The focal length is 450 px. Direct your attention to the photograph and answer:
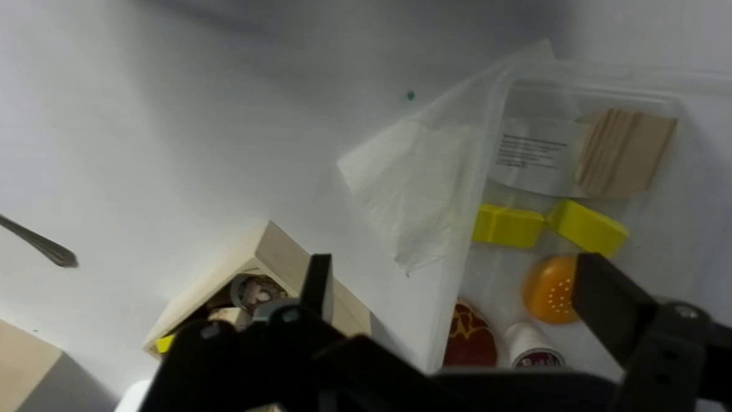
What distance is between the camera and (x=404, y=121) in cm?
34.9

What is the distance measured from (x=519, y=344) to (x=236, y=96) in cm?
31.8

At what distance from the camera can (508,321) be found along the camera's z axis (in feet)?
1.410

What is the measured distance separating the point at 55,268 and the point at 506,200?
15.88 inches

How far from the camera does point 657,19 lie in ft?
1.035

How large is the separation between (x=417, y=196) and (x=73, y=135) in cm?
27.5

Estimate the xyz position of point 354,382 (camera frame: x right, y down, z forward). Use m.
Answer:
(-0.002, 0.033, 0.084)

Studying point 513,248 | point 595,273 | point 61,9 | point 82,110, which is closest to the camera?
point 595,273

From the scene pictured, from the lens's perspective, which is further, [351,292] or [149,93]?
[351,292]

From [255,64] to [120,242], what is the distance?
0.201m

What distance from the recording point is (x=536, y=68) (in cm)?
33.0

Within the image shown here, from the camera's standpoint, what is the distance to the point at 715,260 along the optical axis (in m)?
0.401

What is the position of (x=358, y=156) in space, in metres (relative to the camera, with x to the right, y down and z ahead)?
(-0.006, -0.039, 0.361)

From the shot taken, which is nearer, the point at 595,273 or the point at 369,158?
the point at 595,273

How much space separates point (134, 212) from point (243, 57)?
165 mm

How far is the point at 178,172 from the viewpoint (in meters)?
0.369

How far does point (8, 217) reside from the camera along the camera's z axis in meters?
0.388

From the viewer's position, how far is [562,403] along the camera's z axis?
86 millimetres

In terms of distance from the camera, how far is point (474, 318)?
0.410 metres

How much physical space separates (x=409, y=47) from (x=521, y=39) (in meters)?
0.079

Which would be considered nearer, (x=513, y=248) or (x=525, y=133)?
(x=525, y=133)

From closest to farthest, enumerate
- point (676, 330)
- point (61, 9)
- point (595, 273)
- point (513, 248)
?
1. point (676, 330)
2. point (595, 273)
3. point (61, 9)
4. point (513, 248)

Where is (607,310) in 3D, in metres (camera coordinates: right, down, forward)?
(0.073, 0.032, 0.136)
